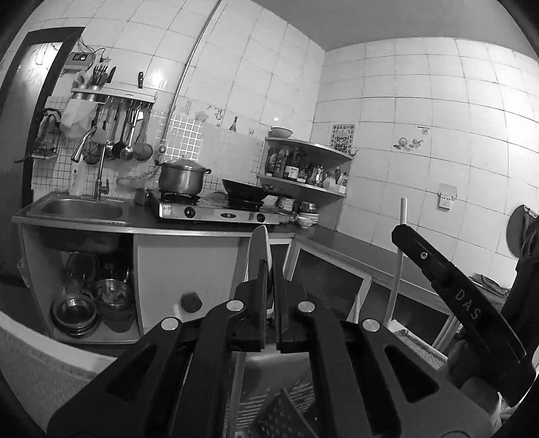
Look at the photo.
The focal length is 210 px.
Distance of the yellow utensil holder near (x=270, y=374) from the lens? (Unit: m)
The yellow utensil holder near (x=270, y=374) sits about 0.120 m away.

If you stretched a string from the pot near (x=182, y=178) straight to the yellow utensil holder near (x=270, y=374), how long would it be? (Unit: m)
Roughly 0.984 m in a straight line.

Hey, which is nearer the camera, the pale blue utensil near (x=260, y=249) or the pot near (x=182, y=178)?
The pale blue utensil, it seems.

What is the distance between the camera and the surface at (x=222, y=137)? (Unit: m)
1.417 m, roughly.

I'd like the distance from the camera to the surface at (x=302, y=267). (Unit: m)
Roughly 1.239 m from the viewpoint.

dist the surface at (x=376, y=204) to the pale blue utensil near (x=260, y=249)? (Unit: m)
~1.554 m

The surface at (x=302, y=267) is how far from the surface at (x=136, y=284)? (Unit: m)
approx 0.930 m

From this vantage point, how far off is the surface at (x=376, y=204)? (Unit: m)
1.438 m or so.

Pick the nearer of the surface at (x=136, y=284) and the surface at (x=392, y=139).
The surface at (x=136, y=284) is closest.

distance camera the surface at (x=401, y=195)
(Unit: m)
It's 1.287 m away.

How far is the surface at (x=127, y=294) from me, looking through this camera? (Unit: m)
It's roughly 0.855 m from the lens.

